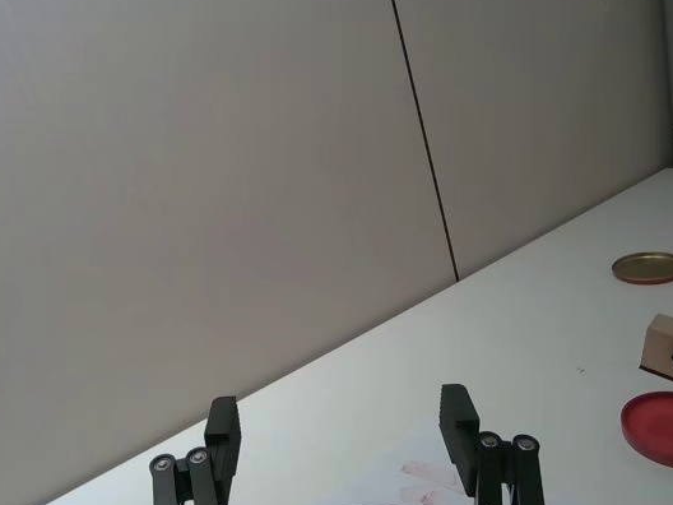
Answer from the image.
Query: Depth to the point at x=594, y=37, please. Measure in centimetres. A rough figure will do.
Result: 65 centimetres.
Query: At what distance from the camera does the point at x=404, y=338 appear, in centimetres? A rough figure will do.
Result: 51 centimetres.
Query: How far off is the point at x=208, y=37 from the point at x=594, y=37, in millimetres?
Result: 510 millimetres.
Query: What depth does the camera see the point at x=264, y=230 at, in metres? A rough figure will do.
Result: 0.47 metres.
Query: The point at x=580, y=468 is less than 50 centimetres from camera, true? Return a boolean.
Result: True
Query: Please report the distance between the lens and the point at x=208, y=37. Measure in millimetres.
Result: 420 millimetres.
